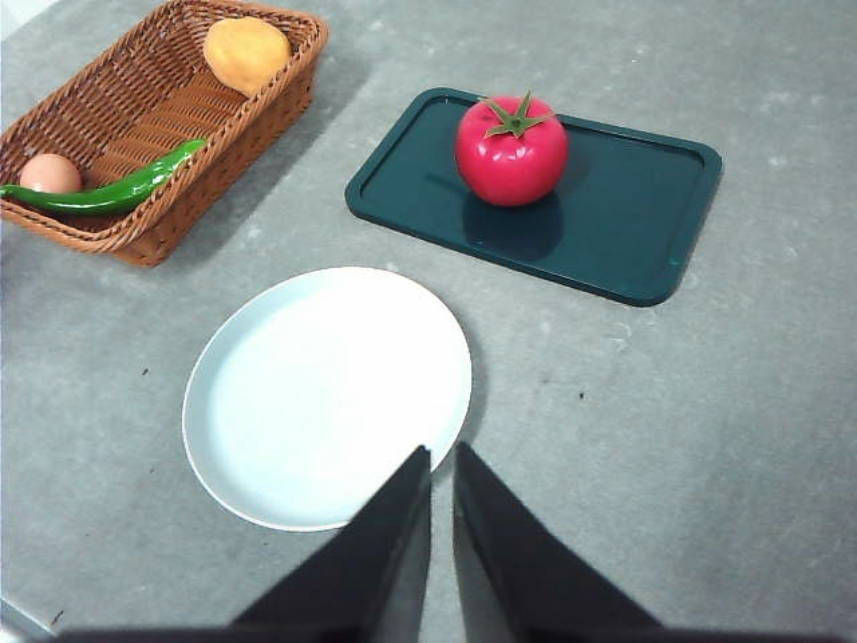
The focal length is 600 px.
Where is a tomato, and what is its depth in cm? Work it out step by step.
Position in the image: (510, 150)
Opposite edges: (454, 153), (568, 149)
Span in the image = sqrt((568 - 454)^2 + (153 - 149)^2) = 114 px
Physical span ≈ 8.2 cm
Depth = focal length * physical span / span in the image = 600 * 8.2 / 114 = 43.2 cm
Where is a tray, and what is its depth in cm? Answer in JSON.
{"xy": [630, 243], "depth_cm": 43.5}
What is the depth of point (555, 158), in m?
0.431
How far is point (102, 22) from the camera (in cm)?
69.5
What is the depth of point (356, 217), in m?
0.485
